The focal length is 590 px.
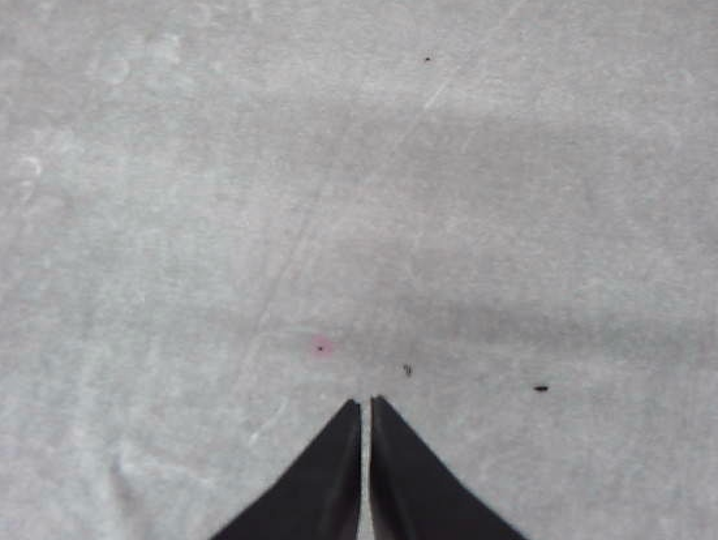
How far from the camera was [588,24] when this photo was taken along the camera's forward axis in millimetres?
272

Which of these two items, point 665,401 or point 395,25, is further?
point 395,25

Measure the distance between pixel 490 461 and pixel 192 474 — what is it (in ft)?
0.387

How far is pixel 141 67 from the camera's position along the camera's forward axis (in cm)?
28.7

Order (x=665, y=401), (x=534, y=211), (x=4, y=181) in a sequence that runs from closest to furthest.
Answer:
(x=665, y=401), (x=534, y=211), (x=4, y=181)

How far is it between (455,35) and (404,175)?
73mm

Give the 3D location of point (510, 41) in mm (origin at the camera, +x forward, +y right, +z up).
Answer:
(273, 70, 105)

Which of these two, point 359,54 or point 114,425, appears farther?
point 359,54

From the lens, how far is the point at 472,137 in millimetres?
262

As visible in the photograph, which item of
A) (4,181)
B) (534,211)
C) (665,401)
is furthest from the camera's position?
(4,181)

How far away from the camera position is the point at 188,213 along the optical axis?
0.265 m

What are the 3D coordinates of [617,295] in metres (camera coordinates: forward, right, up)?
(0.239, 0.105, -0.010)

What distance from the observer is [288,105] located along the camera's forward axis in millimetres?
275

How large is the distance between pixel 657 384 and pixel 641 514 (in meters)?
0.049

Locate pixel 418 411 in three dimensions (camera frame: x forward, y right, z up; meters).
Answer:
(0.234, 0.024, -0.056)

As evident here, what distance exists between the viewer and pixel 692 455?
22.1cm

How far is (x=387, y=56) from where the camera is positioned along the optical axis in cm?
27.7

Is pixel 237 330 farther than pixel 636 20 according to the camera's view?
No

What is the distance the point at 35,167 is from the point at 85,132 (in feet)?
0.091

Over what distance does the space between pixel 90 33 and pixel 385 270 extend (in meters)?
0.190

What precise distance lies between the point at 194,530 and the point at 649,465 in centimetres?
17.6

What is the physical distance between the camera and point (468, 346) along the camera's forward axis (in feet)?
0.784

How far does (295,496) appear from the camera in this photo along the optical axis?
0.275 ft
